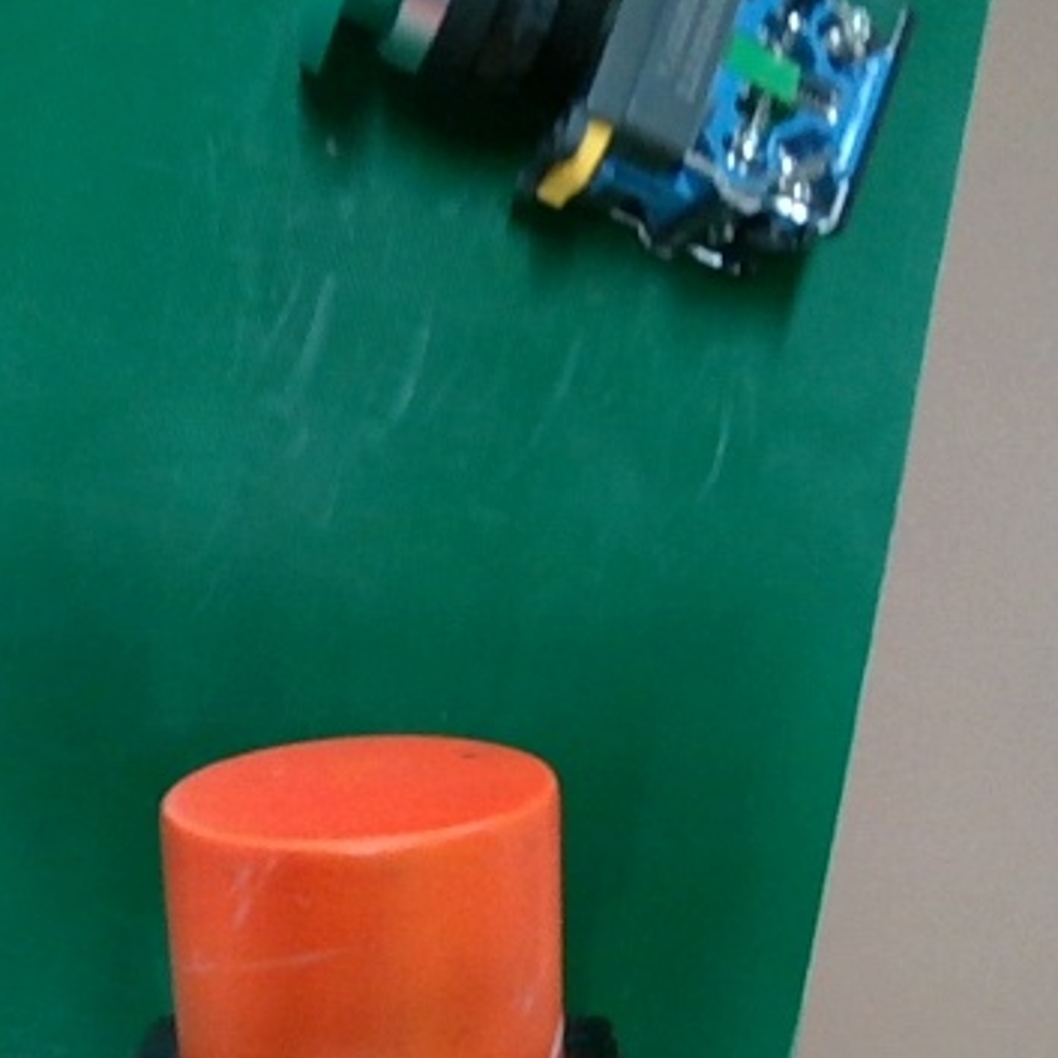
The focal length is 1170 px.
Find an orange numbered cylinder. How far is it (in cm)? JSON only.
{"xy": [364, 882], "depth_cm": 11.6}
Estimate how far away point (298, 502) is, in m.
0.164
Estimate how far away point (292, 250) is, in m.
0.161
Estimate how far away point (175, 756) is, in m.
0.163
